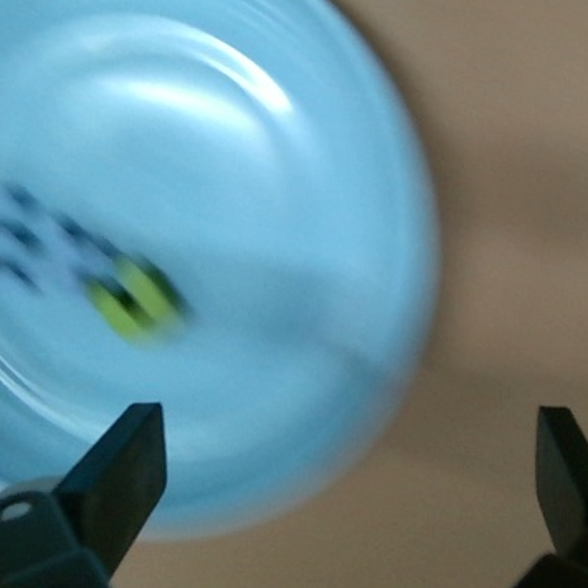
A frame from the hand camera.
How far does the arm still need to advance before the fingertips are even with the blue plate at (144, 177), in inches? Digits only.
2.2
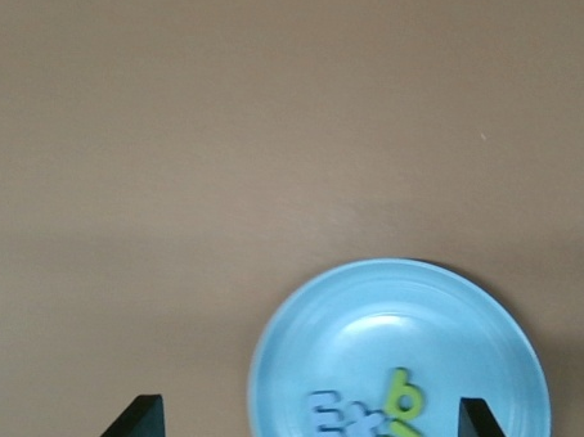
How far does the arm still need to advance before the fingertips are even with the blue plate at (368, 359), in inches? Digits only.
7.3
